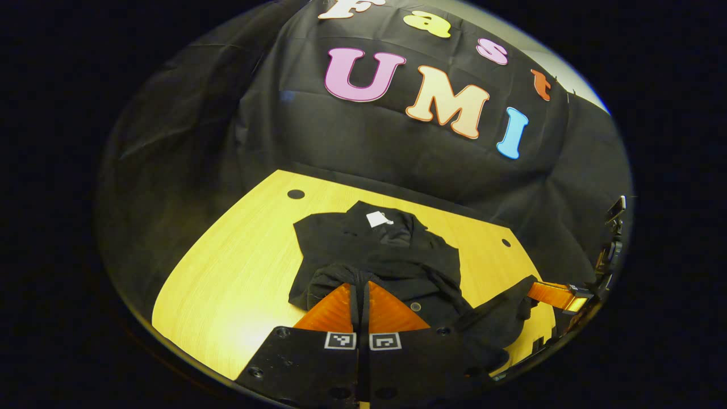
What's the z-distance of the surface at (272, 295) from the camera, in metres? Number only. 0.23
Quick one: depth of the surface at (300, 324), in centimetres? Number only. 8
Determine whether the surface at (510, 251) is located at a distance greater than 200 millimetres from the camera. Yes.
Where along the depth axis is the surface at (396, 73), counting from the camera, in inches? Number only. 19
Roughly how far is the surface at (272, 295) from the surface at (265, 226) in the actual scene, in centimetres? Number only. 18
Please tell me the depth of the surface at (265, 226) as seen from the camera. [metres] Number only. 0.36
